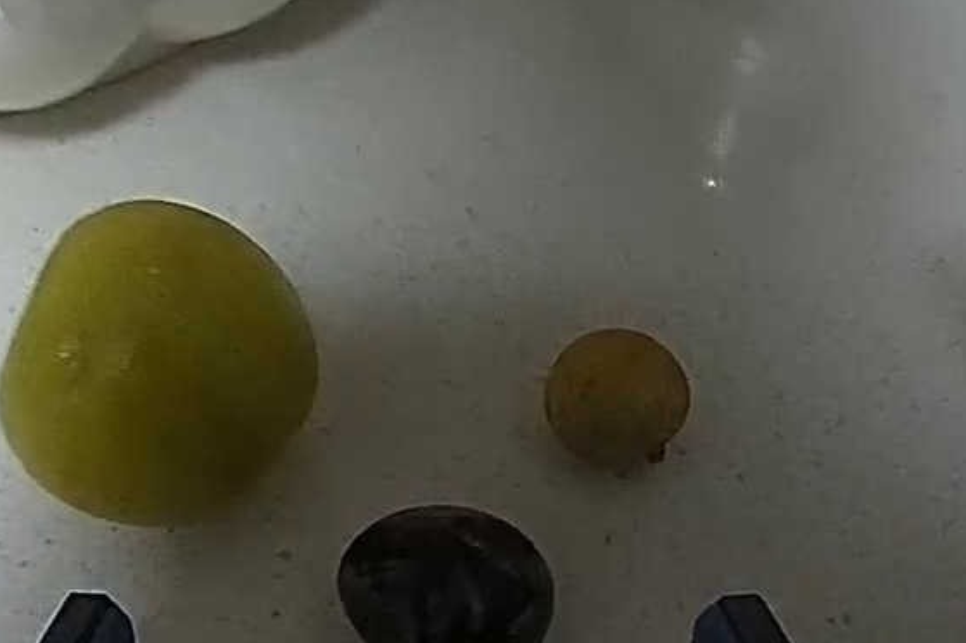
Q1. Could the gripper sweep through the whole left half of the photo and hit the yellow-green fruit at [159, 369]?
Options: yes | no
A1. yes

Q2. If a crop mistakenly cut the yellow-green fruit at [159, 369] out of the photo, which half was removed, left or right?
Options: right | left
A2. left

